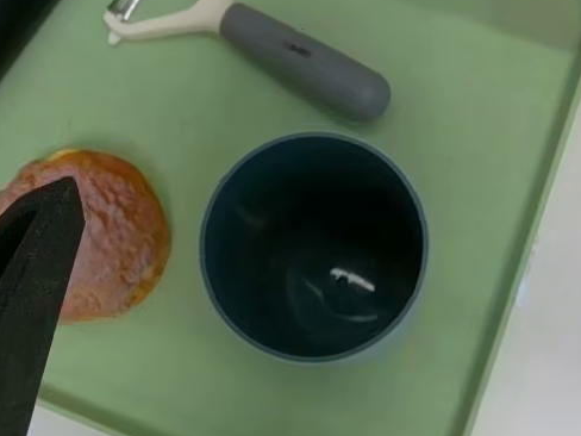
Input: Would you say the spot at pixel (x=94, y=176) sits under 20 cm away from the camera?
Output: No.
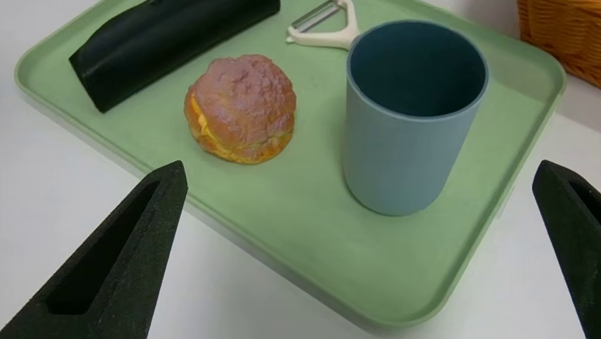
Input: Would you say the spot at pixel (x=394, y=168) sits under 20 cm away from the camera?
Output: No.
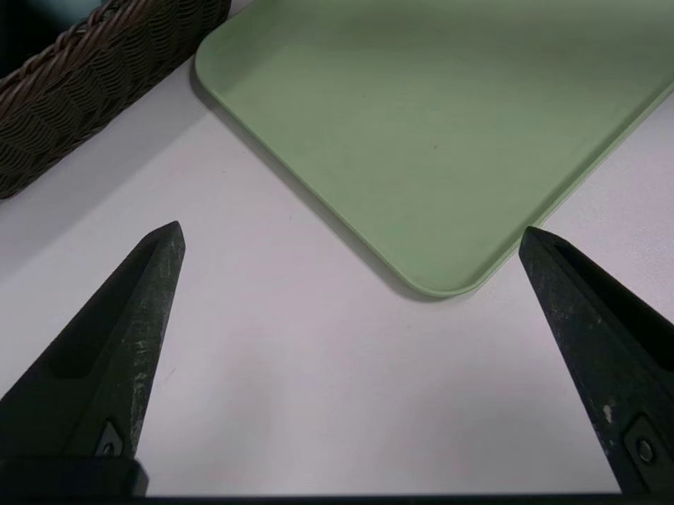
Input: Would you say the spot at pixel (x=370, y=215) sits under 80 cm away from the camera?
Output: Yes.
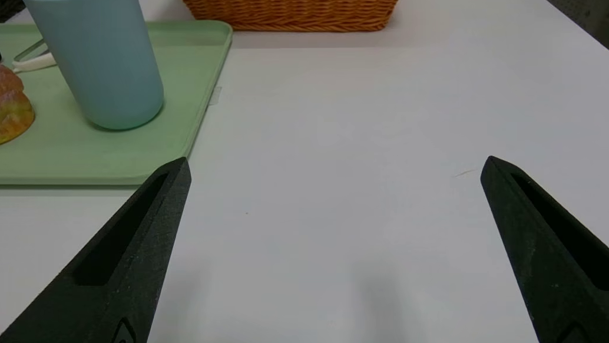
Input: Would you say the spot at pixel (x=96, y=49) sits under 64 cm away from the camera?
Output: Yes.
